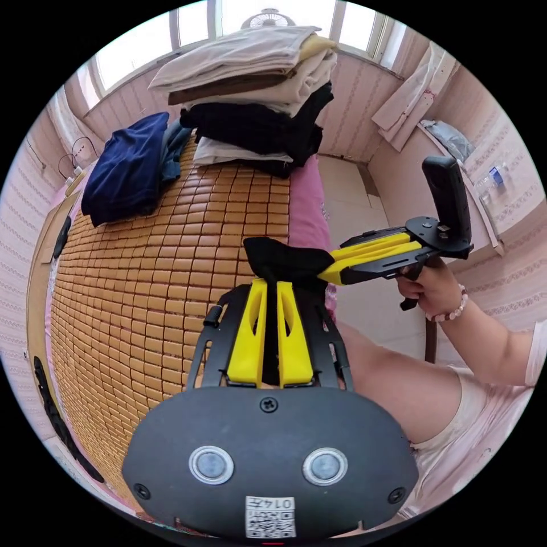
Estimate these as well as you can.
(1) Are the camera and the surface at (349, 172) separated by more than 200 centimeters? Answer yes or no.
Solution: No.
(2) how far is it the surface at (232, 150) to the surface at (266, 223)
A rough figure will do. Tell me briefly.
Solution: Best guess: 21 centimeters.
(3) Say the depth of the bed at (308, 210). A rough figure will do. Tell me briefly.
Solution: The camera is 33 centimeters from the bed at (308, 210).
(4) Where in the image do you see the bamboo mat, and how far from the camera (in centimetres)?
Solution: (148, 285), 28 centimeters
